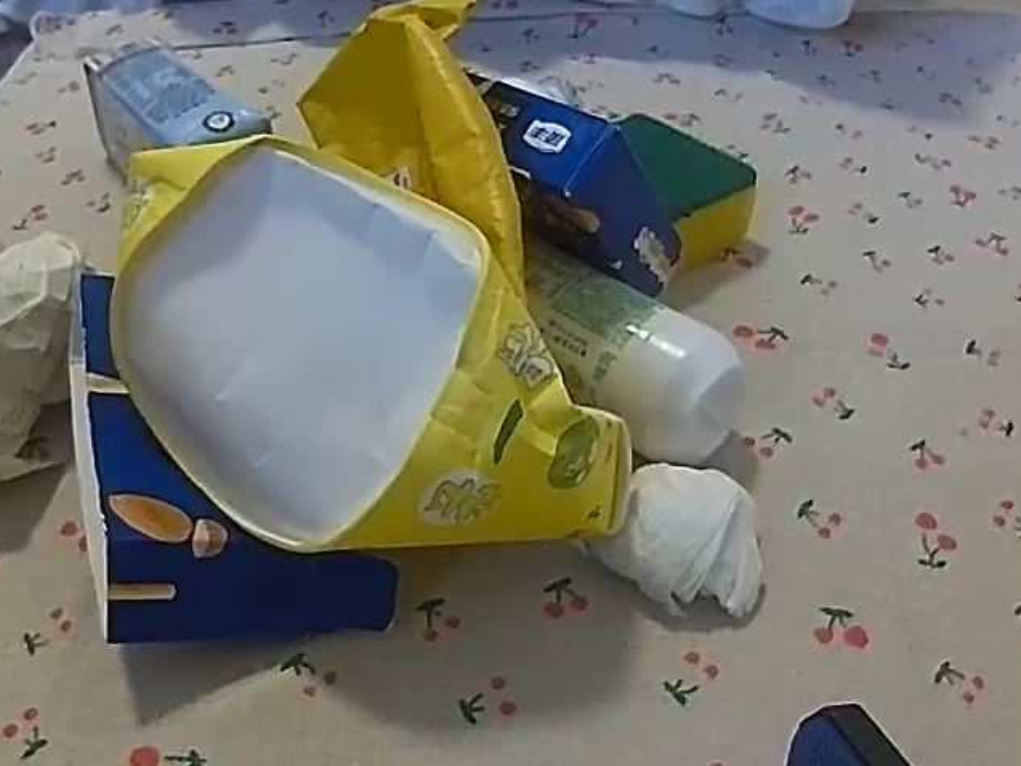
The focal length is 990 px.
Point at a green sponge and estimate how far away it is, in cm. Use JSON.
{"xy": [696, 183], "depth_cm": 31.2}
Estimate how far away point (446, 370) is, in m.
0.189
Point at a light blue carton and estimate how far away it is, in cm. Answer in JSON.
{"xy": [159, 103], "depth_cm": 33.2}
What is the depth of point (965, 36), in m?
0.476
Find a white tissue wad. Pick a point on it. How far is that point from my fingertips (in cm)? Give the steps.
Where the fingertips would meet: at (390, 707), depth ≈ 12.9 cm
White tissue wad: at (688, 536), depth ≈ 21.6 cm
Ahead = object depth - fingertip depth = 21.6 - 12.9 = 8.7 cm
Right of the fingertips ≈ 6.8 cm
Down from the fingertips ≈ -1.4 cm
Distance = √(ahead² + right² + down²) = √(8.7² + 6.8² + (-1.4)²) = 11.1 cm
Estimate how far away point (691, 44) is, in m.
0.468
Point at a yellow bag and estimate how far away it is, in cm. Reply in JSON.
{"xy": [343, 351], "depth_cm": 19.9}
